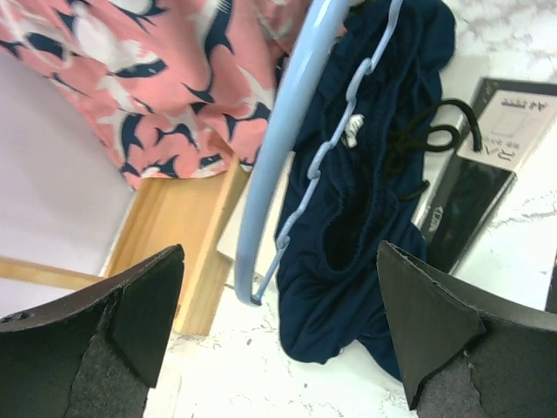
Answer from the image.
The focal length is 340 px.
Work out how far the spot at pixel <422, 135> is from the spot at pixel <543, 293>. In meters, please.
about 0.173 metres
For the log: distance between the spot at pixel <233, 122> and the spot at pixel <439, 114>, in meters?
about 0.244 metres
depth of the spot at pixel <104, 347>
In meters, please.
about 0.083 metres
